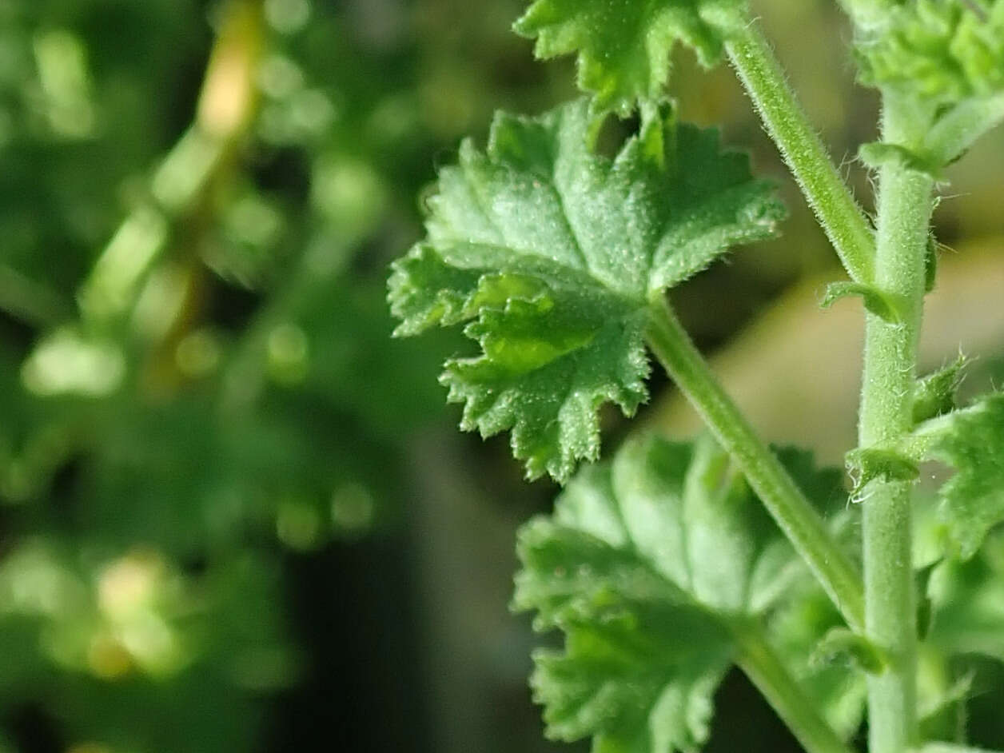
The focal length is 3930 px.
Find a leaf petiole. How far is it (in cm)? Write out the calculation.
Pixel: (753, 459)
Edges: (650, 305), (862, 625)
Size in pixels = sqrt((862 - 650)^2 + (625 - 305)^2) = 384 px
True size ≈ 3.0 cm
Depth = focal length * true size / size in pixels = 3930 * 3.0 / 384 = 30.7 cm
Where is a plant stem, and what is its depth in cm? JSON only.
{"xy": [892, 739], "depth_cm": 32.3}
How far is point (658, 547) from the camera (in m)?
0.345
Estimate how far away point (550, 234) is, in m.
0.312
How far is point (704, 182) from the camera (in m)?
0.310
